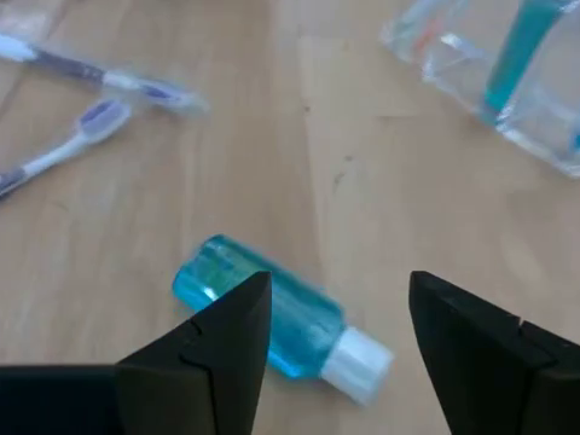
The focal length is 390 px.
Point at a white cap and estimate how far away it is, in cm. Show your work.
Position in the image: (355, 367)
Opposite edges: (342, 389), (373, 339)
Span in pixels = sqrt((373 - 342)^2 + (389 - 339)^2) = 59 px
True span: about 2.2 cm
Depth = focal length * true span / span in pixels = 390 * 2.2 / 59 = 14.5 cm
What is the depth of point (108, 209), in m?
0.20
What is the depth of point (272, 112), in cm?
25.1
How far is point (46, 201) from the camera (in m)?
0.20
